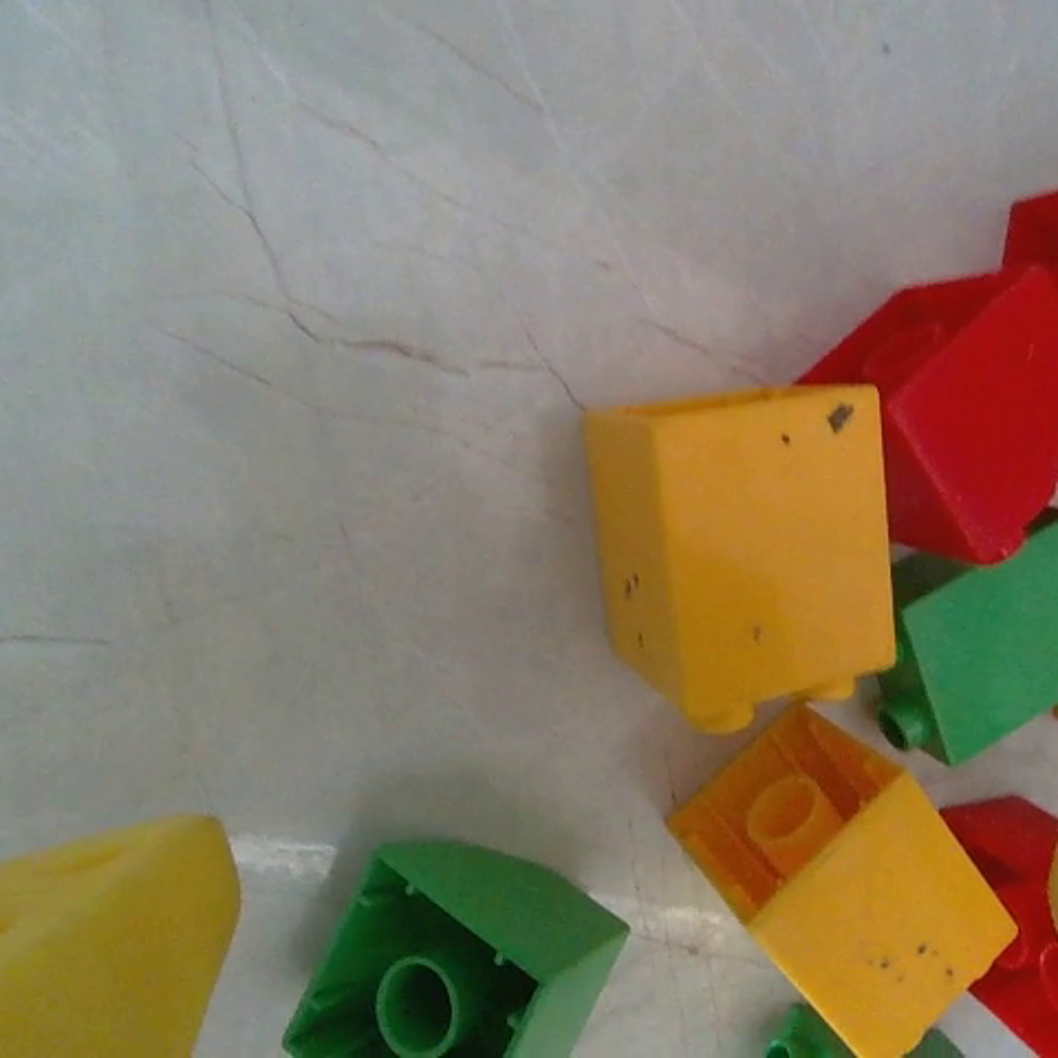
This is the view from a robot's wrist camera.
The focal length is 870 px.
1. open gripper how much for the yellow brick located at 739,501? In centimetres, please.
4.1 centimeters
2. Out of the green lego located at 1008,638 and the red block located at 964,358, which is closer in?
the red block
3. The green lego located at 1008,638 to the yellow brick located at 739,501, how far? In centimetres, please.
6.5 centimeters
